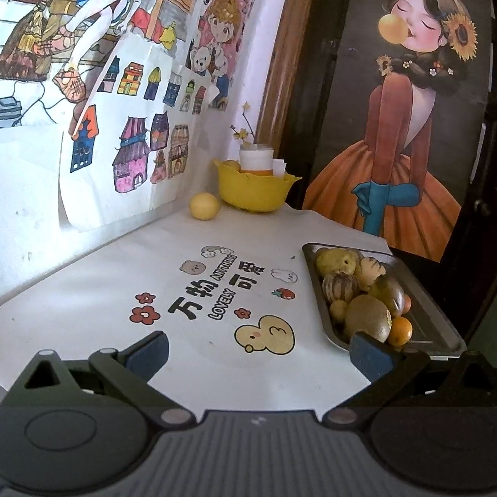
Question: With sorted(objs, key=lambda o: -o.x), would the rectangular grey metal tray at column 436, row 337 appear after or before a detection at the image's centre column?
Answer: before

Question: To centre the fruit at column 338, row 285 in the photo, should the fruit at column 338, row 285 be slid right or left, as seen from the camera?
Answer: left

